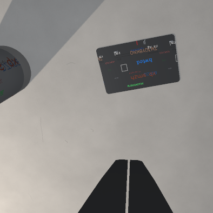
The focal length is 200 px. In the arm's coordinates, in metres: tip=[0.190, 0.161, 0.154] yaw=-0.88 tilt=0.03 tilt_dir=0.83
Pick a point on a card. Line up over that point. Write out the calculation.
Card: pixel (139, 63)
Where the gripper would land: (132, 80)
Offset right in the image ≈ 0.006 m
Offset up in the image ≈ 0.020 m
Image right, in the arm's axes = (cos(yaw), sin(yaw)) = (cos(-0.88), sin(-0.88)) = (0.637, -0.771)
Image up, in the arm's axes = (-sin(yaw), cos(yaw)) = (0.771, 0.637)
Move = offset right · image right + offset up · image up = 0.006 · (0.637, -0.771) + 0.020 · (0.771, 0.637) = (0.019, 0.008) m
Target = tip + move = (0.190, 0.161) + (0.019, 0.008) = (0.209, 0.169) m
Distance to move = √(0.019² + 0.008²) = 0.021 m
Lined up before moving (within 0.02 m)? 0.021 ≥ 0.02, so no
